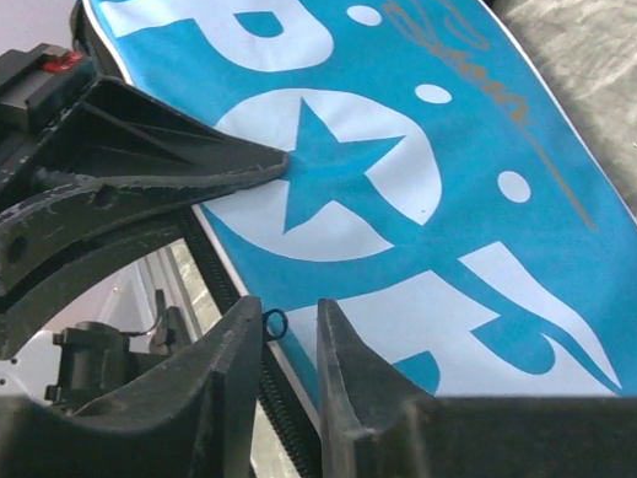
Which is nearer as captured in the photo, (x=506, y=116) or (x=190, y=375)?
(x=190, y=375)

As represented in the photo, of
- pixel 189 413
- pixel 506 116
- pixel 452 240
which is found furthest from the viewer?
pixel 506 116

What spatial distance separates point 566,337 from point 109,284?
75.1 centimetres

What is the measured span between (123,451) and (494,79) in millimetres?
270

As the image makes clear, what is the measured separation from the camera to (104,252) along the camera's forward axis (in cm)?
17.8

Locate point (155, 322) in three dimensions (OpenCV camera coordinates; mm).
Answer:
(-204, 104, 659)

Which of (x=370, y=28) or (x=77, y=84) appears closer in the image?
(x=77, y=84)

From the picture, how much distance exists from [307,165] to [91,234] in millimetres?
84

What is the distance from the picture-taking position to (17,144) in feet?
0.526

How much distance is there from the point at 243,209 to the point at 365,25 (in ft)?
0.434

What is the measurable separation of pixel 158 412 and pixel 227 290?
0.331 ft

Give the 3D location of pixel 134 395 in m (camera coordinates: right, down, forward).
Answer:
(-0.028, 0.023, 0.079)

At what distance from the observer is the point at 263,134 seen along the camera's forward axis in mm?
214

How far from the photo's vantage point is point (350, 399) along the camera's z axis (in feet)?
0.251

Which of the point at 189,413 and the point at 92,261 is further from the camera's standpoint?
the point at 92,261

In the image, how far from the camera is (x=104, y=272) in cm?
18.3

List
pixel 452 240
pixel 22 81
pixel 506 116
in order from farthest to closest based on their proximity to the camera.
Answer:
1. pixel 506 116
2. pixel 452 240
3. pixel 22 81

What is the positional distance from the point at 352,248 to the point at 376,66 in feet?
0.348

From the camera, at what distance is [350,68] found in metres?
0.246

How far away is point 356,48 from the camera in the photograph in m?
0.255

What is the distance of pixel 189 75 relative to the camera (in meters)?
0.223

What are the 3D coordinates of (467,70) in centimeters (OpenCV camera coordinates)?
(7.5, -8.5, 27.1)

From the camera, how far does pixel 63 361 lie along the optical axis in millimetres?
465
